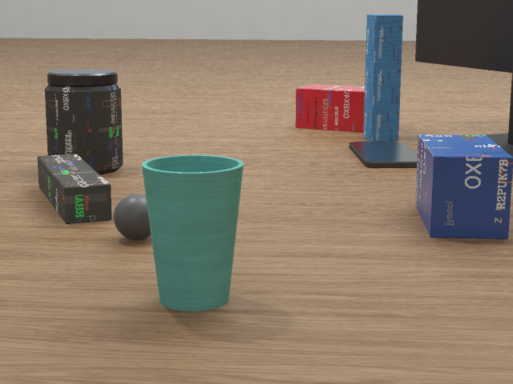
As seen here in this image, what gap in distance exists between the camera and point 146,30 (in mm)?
4511

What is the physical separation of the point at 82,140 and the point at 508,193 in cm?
50.0

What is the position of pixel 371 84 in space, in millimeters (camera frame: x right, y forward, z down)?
(166, 1309, -156)

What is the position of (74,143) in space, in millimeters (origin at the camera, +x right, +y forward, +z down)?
(-211, 1047, -56)

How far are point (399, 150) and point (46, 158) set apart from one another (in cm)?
47.1

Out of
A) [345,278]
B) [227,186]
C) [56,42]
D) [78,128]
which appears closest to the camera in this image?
[227,186]

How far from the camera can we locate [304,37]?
4.462 meters

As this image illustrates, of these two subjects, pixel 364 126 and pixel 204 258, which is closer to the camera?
pixel 204 258

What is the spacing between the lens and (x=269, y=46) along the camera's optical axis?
3845 millimetres

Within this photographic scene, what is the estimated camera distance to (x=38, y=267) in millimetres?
701

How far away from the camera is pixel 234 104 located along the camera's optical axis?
177.3 cm

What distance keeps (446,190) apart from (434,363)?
0.287m

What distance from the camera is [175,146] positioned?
50.22 inches

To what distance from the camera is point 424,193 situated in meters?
0.838

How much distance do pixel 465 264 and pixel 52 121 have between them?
0.545m

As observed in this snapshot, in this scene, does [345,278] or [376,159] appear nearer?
[345,278]

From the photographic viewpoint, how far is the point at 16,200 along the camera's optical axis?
93.2 cm

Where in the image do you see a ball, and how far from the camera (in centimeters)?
[132, 217], 76.0 centimeters
